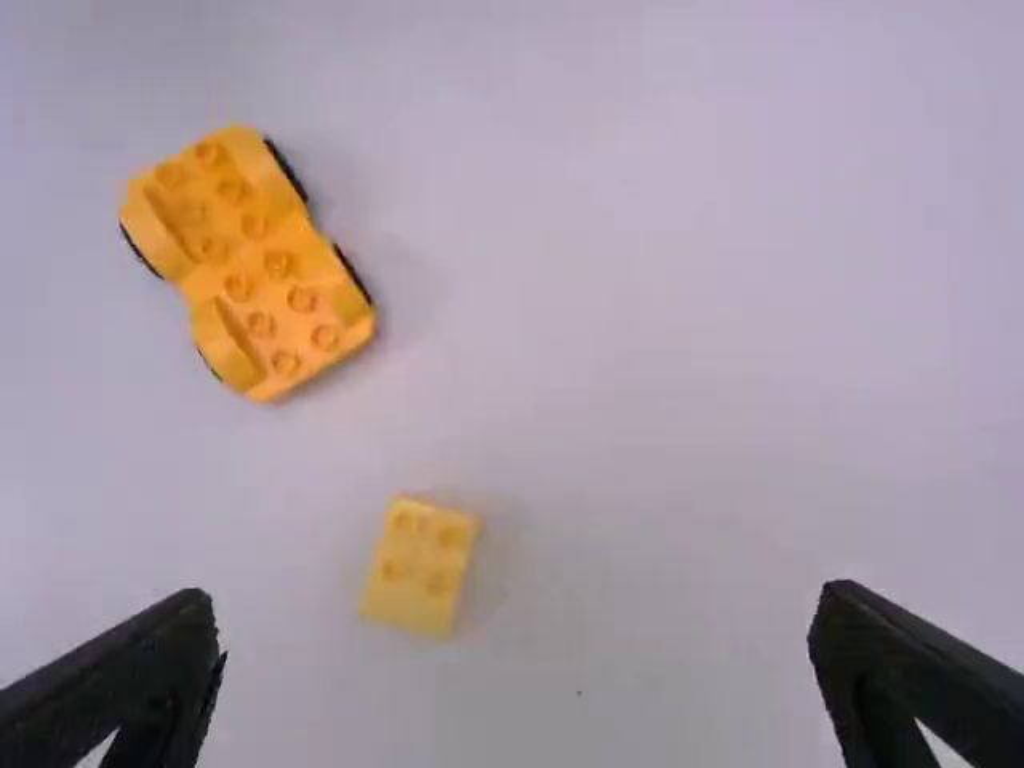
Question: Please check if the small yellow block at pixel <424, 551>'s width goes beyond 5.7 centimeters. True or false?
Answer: false

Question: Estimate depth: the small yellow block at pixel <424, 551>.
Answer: 21.5 centimeters

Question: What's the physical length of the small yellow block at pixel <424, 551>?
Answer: 4.3 centimeters

